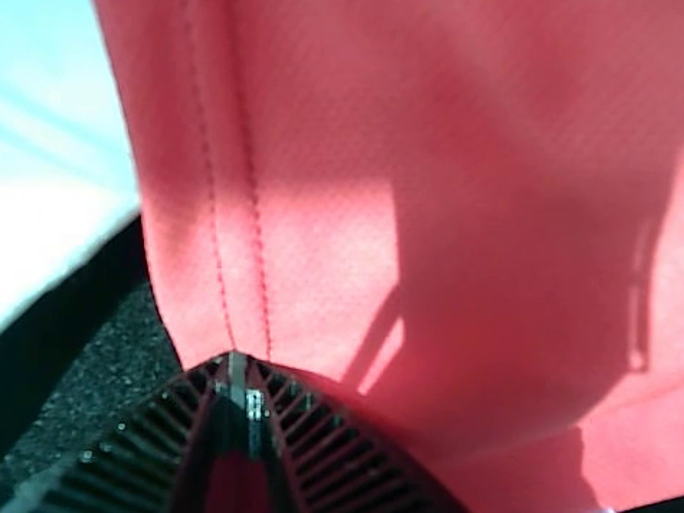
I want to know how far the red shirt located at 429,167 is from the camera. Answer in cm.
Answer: I'd estimate 10.0 cm.
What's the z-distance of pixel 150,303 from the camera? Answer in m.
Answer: Depth: 0.105 m.
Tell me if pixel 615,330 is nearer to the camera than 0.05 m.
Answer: No.
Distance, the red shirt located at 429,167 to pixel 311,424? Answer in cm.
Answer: About 4.2 cm apart.
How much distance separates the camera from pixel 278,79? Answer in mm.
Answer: 92 mm from the camera.
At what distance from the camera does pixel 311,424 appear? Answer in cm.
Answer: It's about 9.8 cm away.
